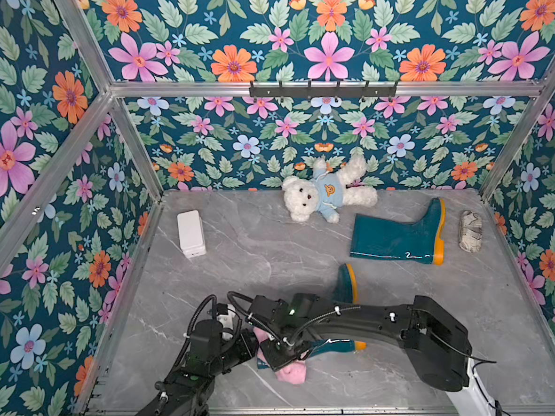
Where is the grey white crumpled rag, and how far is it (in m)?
(470, 236), 1.065 m
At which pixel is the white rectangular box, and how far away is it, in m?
(190, 235), 1.054 m
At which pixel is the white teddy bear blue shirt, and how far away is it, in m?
(328, 190), 1.115 m
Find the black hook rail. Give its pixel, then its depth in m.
(358, 89), 0.943 m
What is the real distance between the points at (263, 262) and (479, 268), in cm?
65.1
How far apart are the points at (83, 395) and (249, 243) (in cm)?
57.4
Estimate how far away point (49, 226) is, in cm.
77.3
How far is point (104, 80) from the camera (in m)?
0.916
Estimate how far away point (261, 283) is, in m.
1.007
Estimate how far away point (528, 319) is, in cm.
92.9
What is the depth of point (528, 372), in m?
0.845
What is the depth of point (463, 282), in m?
0.997
